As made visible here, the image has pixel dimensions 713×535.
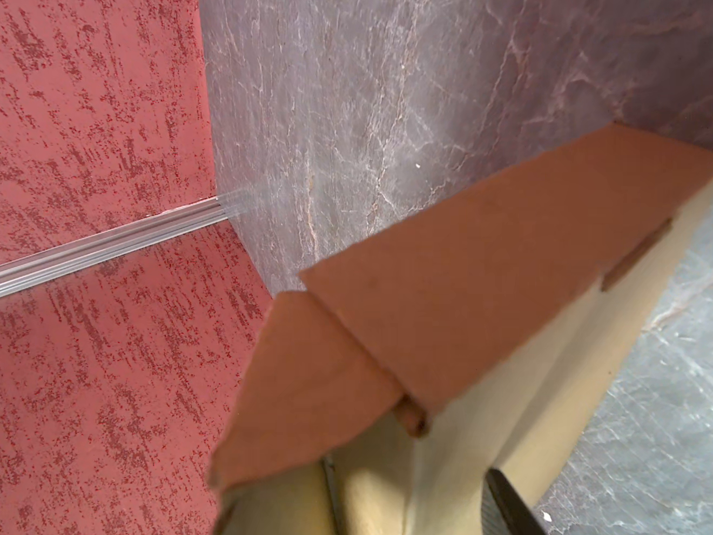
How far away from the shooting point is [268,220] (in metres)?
0.541

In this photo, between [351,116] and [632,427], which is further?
[351,116]

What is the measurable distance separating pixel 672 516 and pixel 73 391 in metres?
0.767

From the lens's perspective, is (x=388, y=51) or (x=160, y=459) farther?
(x=160, y=459)

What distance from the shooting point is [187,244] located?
77.7cm

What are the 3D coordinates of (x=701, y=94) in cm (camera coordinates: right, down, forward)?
(11.4, -5.3, 11.0)

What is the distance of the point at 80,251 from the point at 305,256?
1.564ft

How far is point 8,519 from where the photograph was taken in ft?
1.787

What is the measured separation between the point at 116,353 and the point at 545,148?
72.8 centimetres

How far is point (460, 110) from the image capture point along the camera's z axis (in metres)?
0.194

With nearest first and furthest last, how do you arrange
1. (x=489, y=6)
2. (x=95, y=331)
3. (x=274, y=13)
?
(x=489, y=6) → (x=274, y=13) → (x=95, y=331)

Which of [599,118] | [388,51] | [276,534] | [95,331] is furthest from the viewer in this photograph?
[95,331]

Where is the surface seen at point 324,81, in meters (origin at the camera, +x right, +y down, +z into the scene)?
(-0.023, -0.135, 0.292)

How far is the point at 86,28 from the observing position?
0.442 meters

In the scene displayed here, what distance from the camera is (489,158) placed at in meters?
0.189

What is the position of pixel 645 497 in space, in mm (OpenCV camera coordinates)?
(158, 118, 180)

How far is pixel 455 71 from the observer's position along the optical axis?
188mm

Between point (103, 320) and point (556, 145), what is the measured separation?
0.755 m

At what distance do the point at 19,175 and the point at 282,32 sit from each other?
0.457 m

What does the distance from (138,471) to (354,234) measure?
536mm

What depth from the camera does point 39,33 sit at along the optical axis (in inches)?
16.76

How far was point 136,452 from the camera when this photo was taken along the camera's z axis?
60.9cm

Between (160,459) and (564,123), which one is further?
(160,459)
